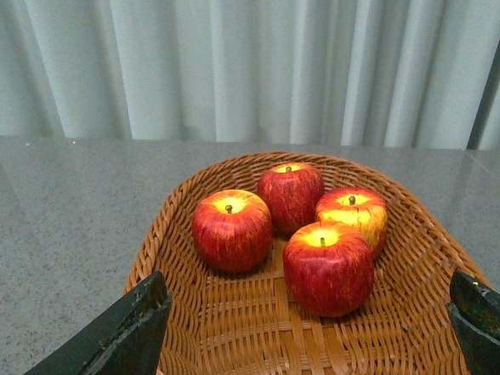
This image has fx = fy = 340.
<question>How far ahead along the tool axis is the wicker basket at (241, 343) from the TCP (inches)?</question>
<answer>3.4</answer>
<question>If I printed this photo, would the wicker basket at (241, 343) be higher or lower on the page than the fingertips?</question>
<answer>lower</answer>
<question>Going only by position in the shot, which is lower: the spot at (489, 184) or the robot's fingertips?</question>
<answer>the robot's fingertips</answer>
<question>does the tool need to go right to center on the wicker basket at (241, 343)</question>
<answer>nope</answer>
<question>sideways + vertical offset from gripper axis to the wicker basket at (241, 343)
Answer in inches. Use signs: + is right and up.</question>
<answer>-1.2, -5.6</answer>
